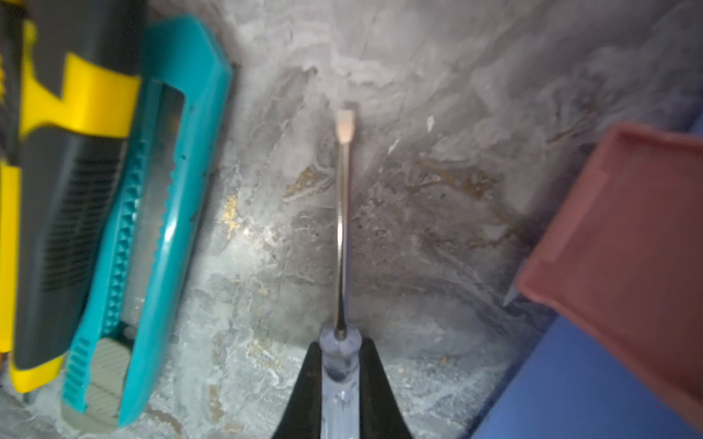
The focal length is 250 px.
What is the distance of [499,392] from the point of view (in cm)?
10.3

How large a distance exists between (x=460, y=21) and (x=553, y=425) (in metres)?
0.115

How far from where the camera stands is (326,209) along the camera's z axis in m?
0.082

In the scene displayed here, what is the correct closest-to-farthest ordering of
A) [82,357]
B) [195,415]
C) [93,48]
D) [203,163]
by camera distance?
[93,48] → [203,163] → [82,357] → [195,415]

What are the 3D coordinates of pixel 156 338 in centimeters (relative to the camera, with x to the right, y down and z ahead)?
(-6.4, 4.2, 8.9)

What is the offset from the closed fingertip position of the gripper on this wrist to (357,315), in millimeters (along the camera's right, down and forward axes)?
(10, -14, 0)

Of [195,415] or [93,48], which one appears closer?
[93,48]

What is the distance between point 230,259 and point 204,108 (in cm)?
4.9

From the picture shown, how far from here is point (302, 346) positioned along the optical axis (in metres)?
0.101

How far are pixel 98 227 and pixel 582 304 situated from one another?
0.138 metres

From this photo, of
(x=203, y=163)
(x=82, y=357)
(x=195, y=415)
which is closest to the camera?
(x=203, y=163)

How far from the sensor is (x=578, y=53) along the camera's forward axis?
0.065 meters

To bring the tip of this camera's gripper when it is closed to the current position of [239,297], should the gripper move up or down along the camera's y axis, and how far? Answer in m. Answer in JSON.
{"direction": "up", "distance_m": 0.021}

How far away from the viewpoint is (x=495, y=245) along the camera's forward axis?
0.271 feet

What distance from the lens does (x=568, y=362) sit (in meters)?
0.077

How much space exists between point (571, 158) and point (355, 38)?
7.1 centimetres

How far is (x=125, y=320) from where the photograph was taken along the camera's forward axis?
0.329 ft

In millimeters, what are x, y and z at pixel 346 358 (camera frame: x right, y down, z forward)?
(4, 47, 86)

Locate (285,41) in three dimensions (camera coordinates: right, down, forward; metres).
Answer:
(-0.013, -0.045, 0.067)

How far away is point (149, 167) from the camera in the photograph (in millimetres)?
80

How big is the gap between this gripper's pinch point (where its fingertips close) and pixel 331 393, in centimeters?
2.7

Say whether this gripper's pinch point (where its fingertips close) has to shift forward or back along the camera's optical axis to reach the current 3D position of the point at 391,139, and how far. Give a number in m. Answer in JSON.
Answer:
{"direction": "back", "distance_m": 0.020}

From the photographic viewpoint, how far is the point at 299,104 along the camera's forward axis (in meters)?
0.072

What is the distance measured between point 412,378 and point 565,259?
0.071 meters

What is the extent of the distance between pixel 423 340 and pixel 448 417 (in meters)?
0.043

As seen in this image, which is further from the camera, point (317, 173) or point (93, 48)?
point (317, 173)
